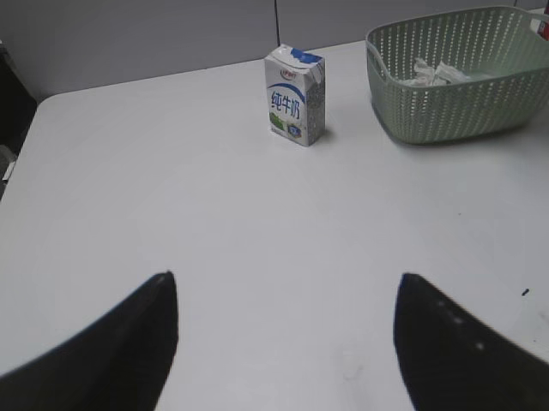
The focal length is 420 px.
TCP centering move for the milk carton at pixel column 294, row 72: right 0.7 inches / up 1.3 inches
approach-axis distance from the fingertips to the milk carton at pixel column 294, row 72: 14.7 inches
